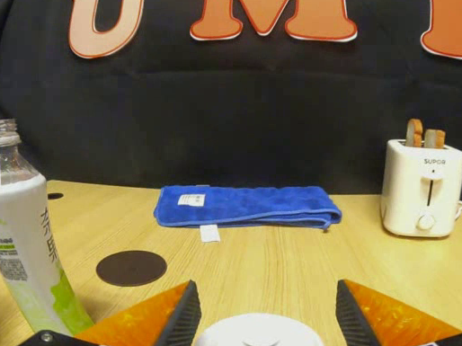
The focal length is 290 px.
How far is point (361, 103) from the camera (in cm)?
65.4
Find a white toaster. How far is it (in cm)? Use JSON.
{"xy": [422, 186], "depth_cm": 42.6}
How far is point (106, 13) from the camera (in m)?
0.620
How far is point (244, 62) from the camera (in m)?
0.638
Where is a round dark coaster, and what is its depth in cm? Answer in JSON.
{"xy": [131, 267], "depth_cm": 33.6}
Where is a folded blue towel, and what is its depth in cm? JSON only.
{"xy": [245, 204], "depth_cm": 55.9}
